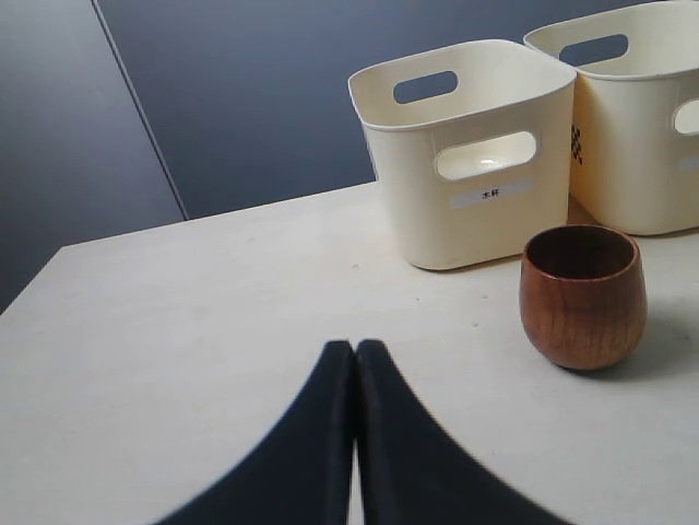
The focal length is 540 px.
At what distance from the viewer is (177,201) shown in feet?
3.60

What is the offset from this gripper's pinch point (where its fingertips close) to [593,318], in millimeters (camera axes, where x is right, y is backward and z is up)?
(150, -215, -18)

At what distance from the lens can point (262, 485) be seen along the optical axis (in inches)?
2.61

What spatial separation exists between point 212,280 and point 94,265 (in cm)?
20.2

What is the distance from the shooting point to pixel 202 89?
100.3 centimetres

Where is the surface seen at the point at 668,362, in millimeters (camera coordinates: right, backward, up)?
(216, -365, -84)

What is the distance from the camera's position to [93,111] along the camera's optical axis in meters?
1.00

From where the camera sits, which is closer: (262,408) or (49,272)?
(262,408)

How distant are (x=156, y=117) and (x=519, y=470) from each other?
91.8 centimetres

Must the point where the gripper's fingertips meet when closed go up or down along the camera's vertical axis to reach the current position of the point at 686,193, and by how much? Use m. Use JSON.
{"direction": "up", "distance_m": 0.071}

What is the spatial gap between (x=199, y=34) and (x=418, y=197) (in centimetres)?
66.7

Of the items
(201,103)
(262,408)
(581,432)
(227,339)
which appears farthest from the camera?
(201,103)

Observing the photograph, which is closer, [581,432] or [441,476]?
[441,476]

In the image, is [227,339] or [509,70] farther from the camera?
[509,70]

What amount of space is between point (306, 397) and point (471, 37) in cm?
97.9

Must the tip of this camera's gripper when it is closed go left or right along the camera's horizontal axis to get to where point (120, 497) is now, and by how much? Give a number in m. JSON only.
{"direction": "left", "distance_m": 0.155}

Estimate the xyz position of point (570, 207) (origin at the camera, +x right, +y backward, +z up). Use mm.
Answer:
(239, -578, 33)

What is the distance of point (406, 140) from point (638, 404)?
25.0 centimetres

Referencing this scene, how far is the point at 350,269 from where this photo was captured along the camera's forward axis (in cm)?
55.7

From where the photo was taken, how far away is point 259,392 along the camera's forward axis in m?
0.43

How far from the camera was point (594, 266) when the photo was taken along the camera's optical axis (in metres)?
0.40

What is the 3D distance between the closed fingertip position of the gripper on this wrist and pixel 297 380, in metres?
0.32

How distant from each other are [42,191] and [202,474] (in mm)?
876

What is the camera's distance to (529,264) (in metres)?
0.36

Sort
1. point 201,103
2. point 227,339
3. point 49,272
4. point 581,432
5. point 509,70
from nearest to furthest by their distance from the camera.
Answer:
point 581,432, point 227,339, point 509,70, point 49,272, point 201,103

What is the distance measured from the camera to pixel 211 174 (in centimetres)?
107.8

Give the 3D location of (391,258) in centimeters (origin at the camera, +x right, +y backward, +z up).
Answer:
(4.6, -56.0, -2.1)
